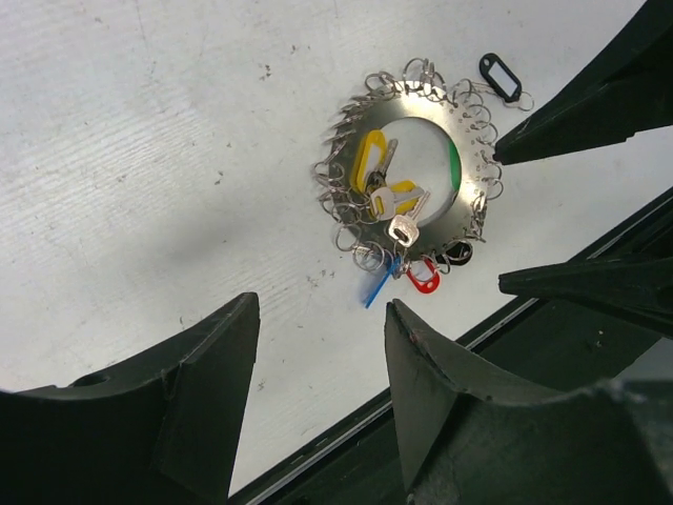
### How far off is point (613, 84) from whoever took this picture in cm? Just the number.
16

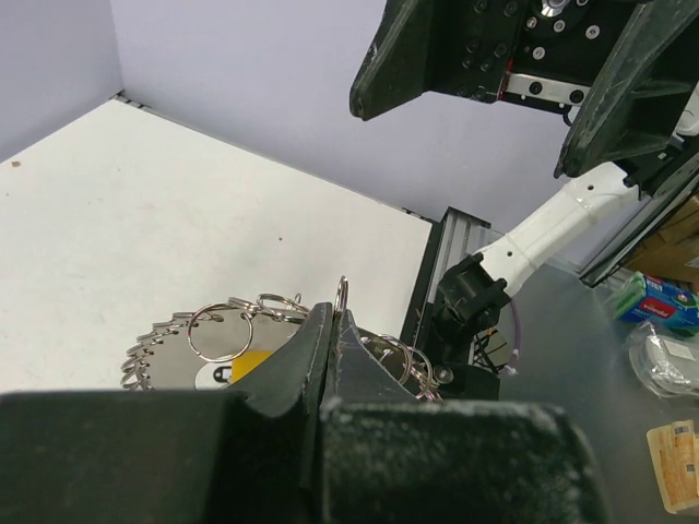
### How far off is point (374, 55) from whoever took this picture in cm? Just the number.
18

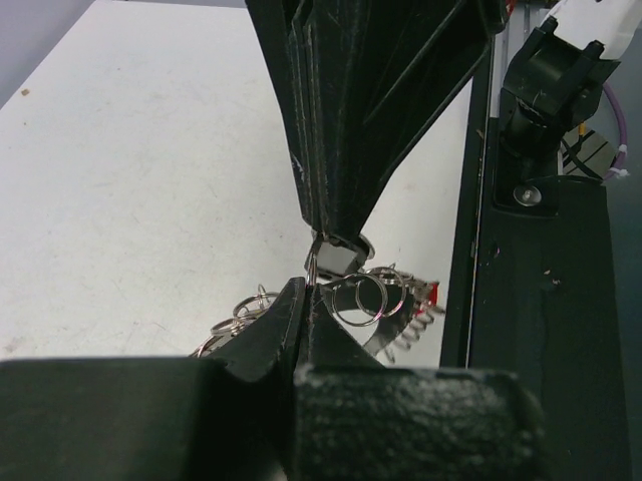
### How far off is point (237, 217) from whoever took this picture in cm? Just the number.
48

